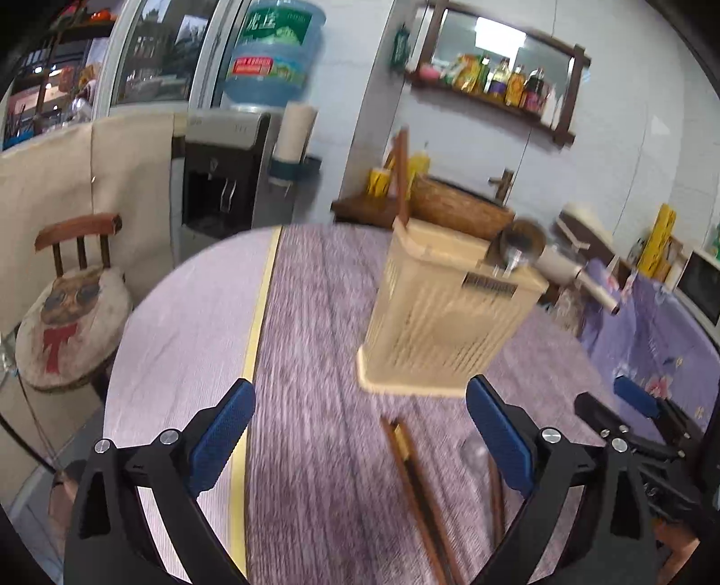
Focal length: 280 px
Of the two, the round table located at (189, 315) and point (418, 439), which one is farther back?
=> The round table located at (189, 315) is deeper.
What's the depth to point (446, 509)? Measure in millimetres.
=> Point (446, 509) sits about 173mm away.
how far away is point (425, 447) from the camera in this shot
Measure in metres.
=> It's 0.224m away.
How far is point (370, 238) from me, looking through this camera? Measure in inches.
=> Approximately 23.8in.
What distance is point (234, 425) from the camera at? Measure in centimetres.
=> Close to 8.5cm.
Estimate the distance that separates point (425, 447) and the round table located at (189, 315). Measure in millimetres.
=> ~291mm
